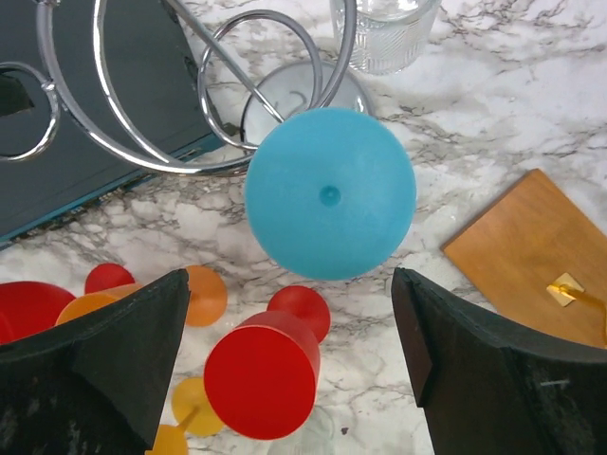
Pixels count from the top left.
<question>The wooden block @ (x=532, y=237) is to the right of the end effector, true? Write 1 for yes and 0 for no.</question>
<answer>1</answer>
<question>Teleop check — nudging the hand 6 centimetres forward, would it still be short of the wooden block @ (x=532, y=237)? Write 1 for yes and 0 for no.</question>
<answer>1</answer>
